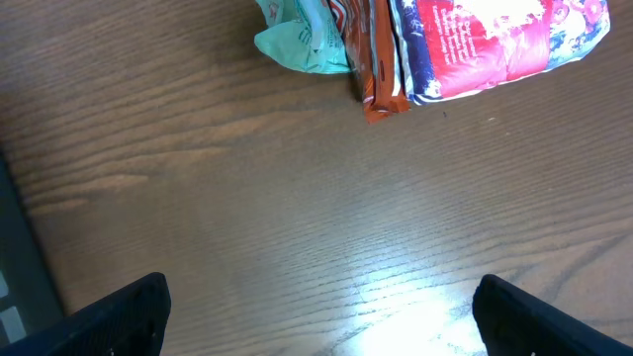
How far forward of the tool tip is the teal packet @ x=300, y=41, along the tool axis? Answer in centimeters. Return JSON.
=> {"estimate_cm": 17.3}
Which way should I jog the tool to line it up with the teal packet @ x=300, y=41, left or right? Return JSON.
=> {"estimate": "left"}
